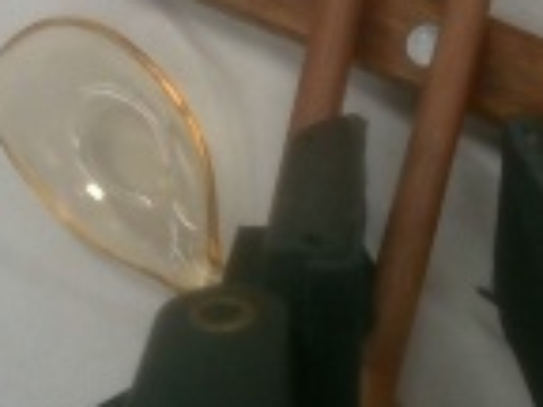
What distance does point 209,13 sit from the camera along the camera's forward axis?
0.449 feet

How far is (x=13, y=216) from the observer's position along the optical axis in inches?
5.58

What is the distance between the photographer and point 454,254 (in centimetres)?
12.0

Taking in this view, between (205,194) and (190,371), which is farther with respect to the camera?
(205,194)

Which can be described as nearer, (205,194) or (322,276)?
(322,276)

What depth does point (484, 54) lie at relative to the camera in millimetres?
97

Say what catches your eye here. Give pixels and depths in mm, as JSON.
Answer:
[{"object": "amber plastic spoon", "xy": [107, 141], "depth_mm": 138}]

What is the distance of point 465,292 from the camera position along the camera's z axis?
118mm

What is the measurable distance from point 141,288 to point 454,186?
0.168 ft

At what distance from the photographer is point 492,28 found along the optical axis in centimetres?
9.8

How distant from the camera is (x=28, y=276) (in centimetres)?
13.9

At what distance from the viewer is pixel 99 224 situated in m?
0.137

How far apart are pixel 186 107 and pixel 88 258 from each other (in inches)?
1.13

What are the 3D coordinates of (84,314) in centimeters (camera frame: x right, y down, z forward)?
(-2.9, 1.7, 13.5)

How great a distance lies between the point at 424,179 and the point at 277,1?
0.146ft

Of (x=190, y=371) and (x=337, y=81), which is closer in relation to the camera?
(x=190, y=371)

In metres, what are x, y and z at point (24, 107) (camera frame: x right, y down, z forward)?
(-0.042, -0.017, 0.144)

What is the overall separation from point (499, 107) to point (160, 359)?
5.6 cm
